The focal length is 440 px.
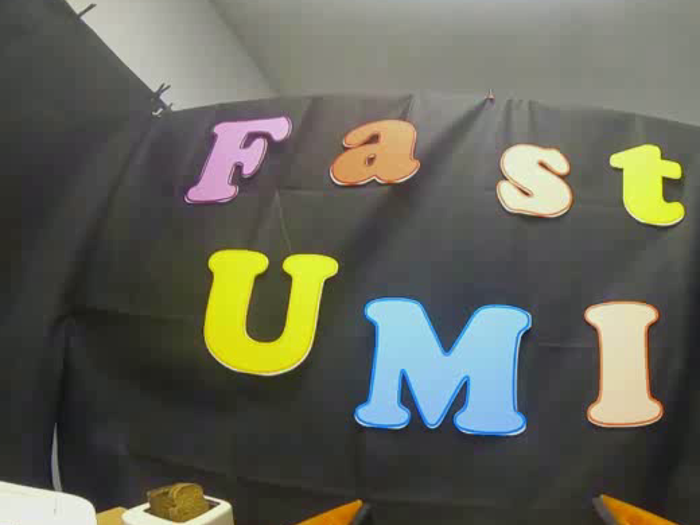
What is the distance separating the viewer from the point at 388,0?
212.7 cm

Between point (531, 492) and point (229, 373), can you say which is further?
point (229, 373)

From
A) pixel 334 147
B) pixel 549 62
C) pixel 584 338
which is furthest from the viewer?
pixel 549 62

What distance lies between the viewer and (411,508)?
0.727 meters

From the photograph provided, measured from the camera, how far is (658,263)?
0.803 metres

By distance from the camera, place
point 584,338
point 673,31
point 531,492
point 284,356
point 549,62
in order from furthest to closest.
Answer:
point 549,62 → point 673,31 → point 284,356 → point 584,338 → point 531,492

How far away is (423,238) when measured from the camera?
3.207ft

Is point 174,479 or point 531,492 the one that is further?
point 174,479

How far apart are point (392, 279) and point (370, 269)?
0.186 feet

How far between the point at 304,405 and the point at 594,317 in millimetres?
657

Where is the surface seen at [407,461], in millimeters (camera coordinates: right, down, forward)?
(96, 447, 774)

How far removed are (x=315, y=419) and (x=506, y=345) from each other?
0.442m

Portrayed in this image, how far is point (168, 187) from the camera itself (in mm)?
1225

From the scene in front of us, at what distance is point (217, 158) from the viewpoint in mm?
1224

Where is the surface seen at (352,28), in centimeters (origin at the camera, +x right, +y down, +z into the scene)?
(-11.4, -168.2, 238.6)

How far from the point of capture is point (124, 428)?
0.941 meters

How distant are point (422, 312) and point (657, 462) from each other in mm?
626

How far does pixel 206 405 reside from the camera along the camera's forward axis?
93.3 cm

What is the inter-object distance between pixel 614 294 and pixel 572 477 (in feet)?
1.511

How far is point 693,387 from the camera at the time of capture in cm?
64.0

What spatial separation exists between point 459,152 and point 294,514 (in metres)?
1.069

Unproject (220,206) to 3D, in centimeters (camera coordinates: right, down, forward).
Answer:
(-36.1, -17.7, 113.9)

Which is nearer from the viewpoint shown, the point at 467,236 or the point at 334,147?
the point at 467,236
